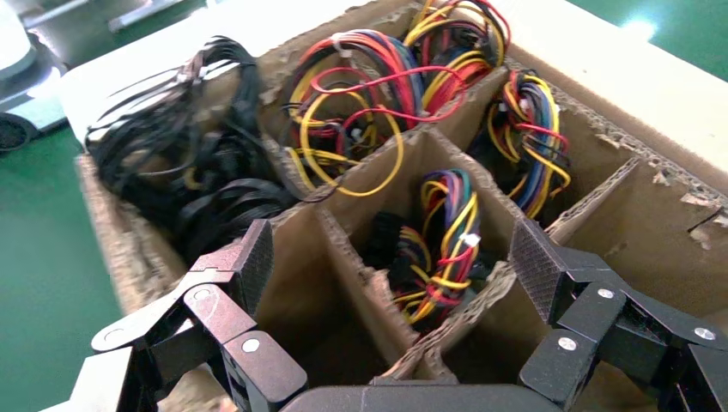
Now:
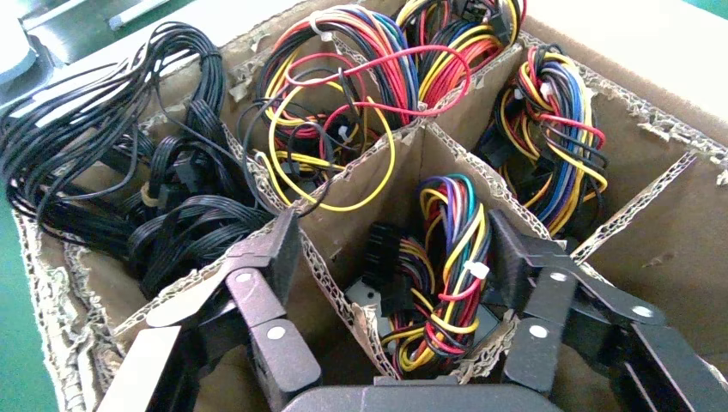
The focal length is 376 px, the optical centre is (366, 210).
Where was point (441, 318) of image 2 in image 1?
[441, 277]
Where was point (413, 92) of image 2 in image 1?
[417, 102]
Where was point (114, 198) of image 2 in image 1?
[158, 183]
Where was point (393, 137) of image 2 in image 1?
[401, 138]
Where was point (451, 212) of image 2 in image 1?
[450, 198]
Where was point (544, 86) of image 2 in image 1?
[523, 101]
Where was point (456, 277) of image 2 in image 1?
[453, 246]
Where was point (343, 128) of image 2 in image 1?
[357, 130]
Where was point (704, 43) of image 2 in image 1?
[649, 73]
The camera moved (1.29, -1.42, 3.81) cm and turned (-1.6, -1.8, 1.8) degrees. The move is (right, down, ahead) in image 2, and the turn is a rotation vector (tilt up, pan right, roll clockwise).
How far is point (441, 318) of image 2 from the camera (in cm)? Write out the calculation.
Same point in image 1: (441, 277)
Lens distortion: small
Without the rotation = (441, 277) rotated by (1.6, 1.8, -1.8) degrees = (455, 264)
Shift in y = 264 - 318 = -54 px
Pixels from centre = 264 - 210 = 54 px
Depth = (focal length * move down - pixels from centre * move ahead) / shift = (376 * (-1.42) - 54 * 3.81) / (-54) = (-533.92 - 205.74) / (-54) = -739.66 / (-54) = 13.7 cm
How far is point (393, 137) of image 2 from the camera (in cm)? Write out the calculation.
Same point in image 1: (401, 138)
Lens distortion: small
Without the rotation = (401, 138) rotated by (1.6, 1.8, -1.8) degrees = (411, 126)
Shift in x = 411 - 393 = 18 px
Pixels from centre = 411 - 366 = 45 px
Depth = (focal length * move right - pixels from centre * move ahead) / shift = (376 * 1.29 - 45 * 3.81) / 18 = (485.04 - 171.45) / 18 = 313.59 / 18 = 17.4 cm
